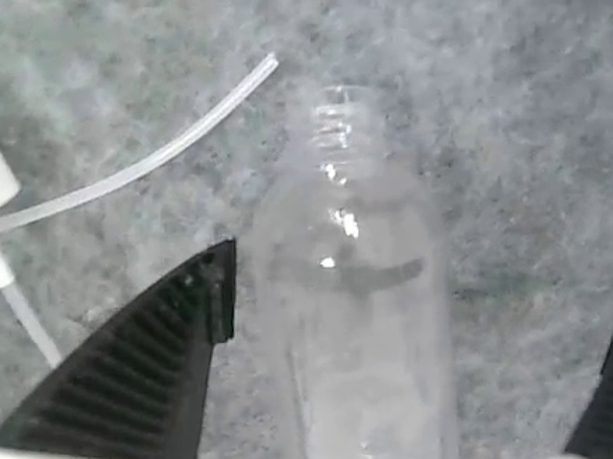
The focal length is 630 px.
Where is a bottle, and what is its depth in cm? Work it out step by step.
Location: (344, 244)
Edge pixels: (259, 305), (447, 287)
Apparent size = √((447 - 259)² + (305 - 287)²) = 189 px
Actual size ≈ 5.1 cm
Depth = focal length · actual size / apparent size = 630 · 5.1 / 189 = 17.0 cm
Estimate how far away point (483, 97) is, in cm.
15.6
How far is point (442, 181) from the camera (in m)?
0.162
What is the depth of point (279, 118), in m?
0.150
